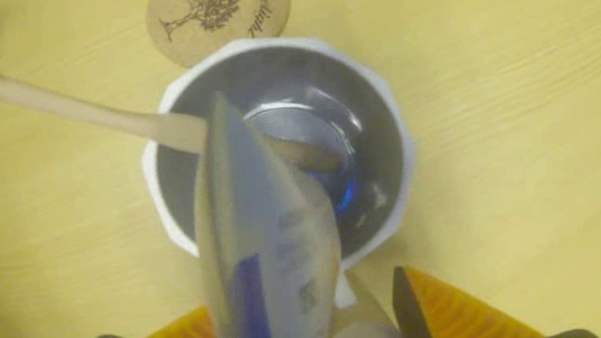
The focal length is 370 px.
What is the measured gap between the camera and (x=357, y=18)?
0.223 meters

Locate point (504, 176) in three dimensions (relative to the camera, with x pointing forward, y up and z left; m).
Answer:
(0.217, -0.011, -0.138)

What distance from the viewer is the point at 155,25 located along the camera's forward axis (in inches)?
8.79

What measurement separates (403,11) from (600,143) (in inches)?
8.10

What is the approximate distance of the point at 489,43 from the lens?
0.222 m

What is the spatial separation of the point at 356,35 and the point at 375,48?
0.017m

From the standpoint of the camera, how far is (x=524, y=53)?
0.221 meters

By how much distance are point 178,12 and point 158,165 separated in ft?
0.554

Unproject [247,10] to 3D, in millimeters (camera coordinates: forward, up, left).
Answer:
(225, 122, 40)

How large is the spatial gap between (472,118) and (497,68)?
0.050m

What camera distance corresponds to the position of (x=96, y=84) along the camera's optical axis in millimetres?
223

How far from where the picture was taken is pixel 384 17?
223 millimetres

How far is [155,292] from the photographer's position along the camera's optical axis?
0.222 m

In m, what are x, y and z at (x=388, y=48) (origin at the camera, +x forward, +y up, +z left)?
(0.222, 0.091, -0.059)

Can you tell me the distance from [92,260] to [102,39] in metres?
0.181

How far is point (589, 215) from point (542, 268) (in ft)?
0.208

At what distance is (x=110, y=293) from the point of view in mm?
223

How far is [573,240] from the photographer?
21.5cm
